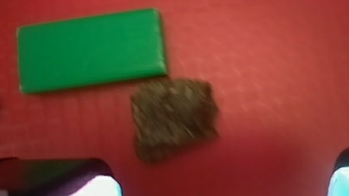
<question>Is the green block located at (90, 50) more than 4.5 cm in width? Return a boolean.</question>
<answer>false</answer>
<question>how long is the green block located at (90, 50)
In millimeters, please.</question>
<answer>63</answer>
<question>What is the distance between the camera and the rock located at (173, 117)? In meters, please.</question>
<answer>0.100</answer>
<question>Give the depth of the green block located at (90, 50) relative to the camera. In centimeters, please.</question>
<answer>11.4</answer>
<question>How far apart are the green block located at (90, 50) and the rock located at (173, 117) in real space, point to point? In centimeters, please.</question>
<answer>4.8</answer>
